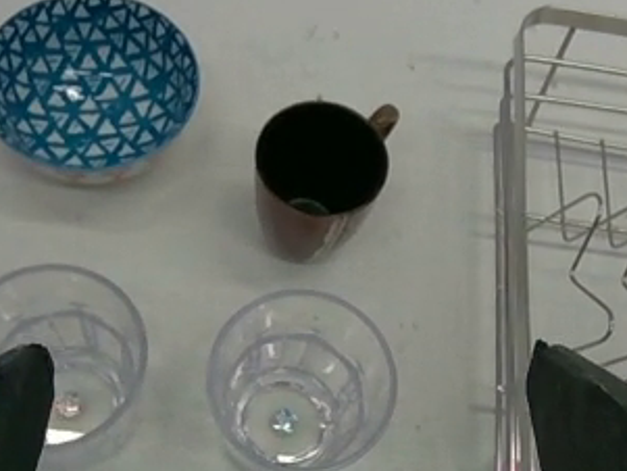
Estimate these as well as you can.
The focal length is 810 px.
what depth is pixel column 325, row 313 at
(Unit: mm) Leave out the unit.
458

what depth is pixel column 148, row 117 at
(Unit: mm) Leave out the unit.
487

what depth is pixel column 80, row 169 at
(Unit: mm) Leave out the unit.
421

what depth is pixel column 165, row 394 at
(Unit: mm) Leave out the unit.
428

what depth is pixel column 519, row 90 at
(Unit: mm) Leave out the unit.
417

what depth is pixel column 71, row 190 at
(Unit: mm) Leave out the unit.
474

